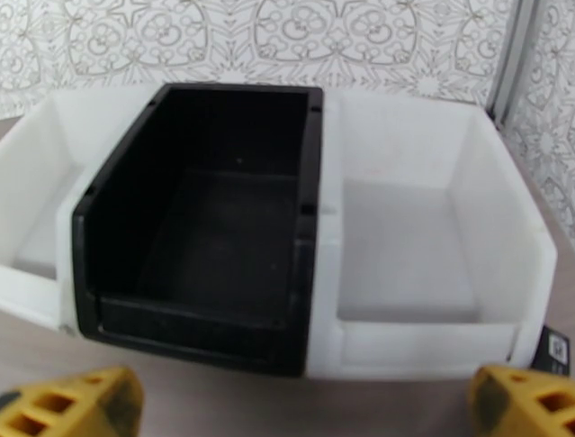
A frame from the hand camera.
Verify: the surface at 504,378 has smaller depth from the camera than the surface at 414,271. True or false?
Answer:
true
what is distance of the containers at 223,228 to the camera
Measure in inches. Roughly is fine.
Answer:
around 10 inches
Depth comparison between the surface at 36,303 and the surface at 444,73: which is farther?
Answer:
the surface at 444,73
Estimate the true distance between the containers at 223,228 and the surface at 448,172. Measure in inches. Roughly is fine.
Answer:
around 7 inches
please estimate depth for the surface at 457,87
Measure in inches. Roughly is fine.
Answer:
around 17 inches
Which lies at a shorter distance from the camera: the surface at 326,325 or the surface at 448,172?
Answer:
the surface at 326,325
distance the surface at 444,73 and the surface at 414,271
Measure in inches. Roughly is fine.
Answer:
around 12 inches
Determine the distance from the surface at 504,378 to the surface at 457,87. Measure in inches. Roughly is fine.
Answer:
around 18 inches
